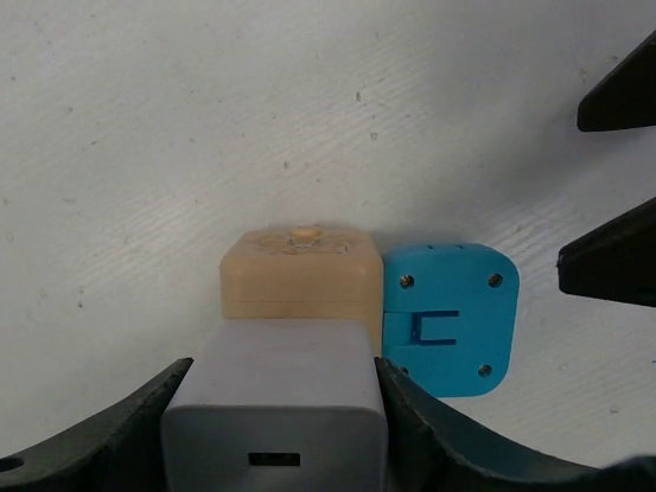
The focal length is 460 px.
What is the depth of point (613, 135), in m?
0.209
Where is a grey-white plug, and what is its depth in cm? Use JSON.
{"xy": [274, 415], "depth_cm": 10.4}
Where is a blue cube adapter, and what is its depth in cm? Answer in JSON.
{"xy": [448, 317], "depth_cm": 18.9}
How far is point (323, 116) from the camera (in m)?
0.208
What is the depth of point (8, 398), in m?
0.227
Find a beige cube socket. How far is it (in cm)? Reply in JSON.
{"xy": [300, 275], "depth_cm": 15.4}
